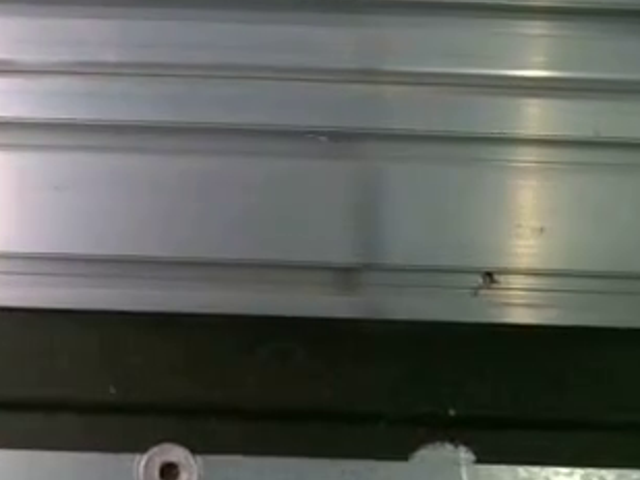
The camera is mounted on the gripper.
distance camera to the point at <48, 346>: 7cm
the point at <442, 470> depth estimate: 7cm
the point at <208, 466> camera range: 7cm
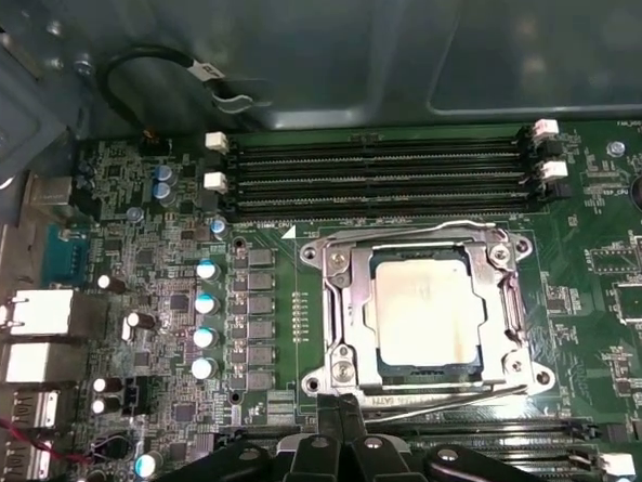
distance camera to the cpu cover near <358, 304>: 18cm
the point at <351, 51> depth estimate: 16cm
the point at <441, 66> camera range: 17cm
